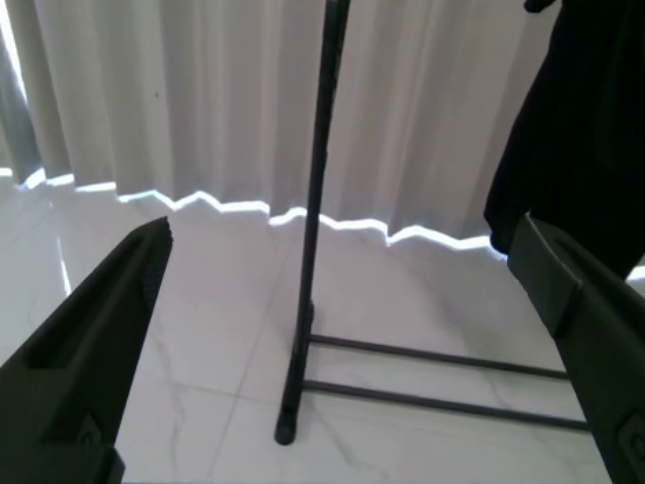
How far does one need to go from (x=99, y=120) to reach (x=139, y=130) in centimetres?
13.3

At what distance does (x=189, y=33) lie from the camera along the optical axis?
4.177ft

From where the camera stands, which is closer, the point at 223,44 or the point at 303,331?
the point at 303,331

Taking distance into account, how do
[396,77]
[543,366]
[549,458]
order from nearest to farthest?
[549,458] < [543,366] < [396,77]

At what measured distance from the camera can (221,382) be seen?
0.956 metres

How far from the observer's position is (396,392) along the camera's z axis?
1.002 metres

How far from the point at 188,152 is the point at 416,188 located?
0.762m

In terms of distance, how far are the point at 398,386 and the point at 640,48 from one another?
76.1 cm

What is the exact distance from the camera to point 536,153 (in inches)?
30.33

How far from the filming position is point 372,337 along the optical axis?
113.8 cm

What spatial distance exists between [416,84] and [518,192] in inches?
23.53

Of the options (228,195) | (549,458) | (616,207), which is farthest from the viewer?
(228,195)

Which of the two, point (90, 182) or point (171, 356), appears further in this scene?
point (90, 182)

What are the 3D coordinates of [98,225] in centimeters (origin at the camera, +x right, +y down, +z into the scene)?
(-70.1, -5.1, 136.6)

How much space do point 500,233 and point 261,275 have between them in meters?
0.665

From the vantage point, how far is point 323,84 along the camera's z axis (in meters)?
0.681

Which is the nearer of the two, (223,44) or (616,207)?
(616,207)

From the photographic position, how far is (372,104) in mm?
1342

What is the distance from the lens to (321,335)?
3.644ft

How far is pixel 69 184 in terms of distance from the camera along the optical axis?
60.55 inches

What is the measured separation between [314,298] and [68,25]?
106.8 cm

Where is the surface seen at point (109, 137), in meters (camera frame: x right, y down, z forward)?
(-0.692, -0.340, 1.421)

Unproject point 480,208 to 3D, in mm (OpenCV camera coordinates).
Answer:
(508, -106, 1458)
